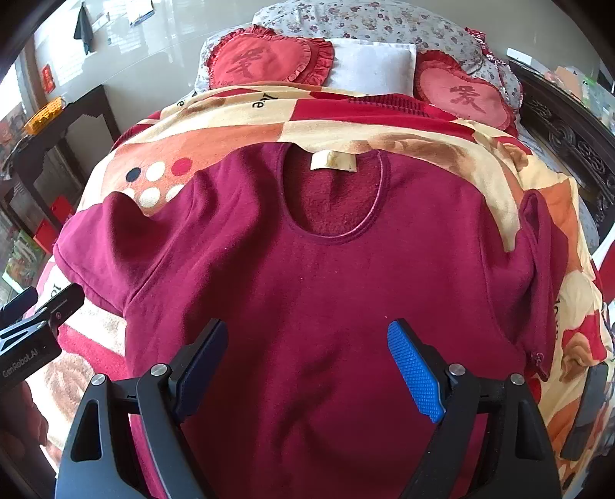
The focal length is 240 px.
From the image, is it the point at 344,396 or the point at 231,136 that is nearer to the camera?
the point at 344,396

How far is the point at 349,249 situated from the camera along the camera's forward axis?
0.647 feet

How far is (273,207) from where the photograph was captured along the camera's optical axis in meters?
0.210

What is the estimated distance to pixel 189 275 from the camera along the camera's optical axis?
179mm

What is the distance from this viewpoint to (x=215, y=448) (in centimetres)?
11.6

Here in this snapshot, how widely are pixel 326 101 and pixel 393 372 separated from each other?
0.367 metres

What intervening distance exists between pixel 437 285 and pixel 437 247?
0.110ft

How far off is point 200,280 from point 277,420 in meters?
0.121

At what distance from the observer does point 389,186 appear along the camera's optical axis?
0.663ft

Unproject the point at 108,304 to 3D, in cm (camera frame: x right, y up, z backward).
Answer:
(-21.1, -4.9, -17.9)

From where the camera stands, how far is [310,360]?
160 millimetres

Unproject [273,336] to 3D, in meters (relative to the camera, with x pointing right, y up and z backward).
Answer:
(-0.026, -0.059, -0.170)

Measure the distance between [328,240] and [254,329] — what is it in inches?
3.77

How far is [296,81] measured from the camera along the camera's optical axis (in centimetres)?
52.3

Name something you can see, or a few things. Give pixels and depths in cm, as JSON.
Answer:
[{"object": "white pillow", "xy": [372, 65], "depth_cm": 49.9}, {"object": "patterned blanket", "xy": [384, 127], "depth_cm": 27.1}, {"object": "dark red sweatshirt", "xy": [327, 291], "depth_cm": 18.5}]

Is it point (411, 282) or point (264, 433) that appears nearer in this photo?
point (264, 433)

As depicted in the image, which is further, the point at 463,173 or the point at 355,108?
the point at 355,108

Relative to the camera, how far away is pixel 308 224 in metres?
0.213
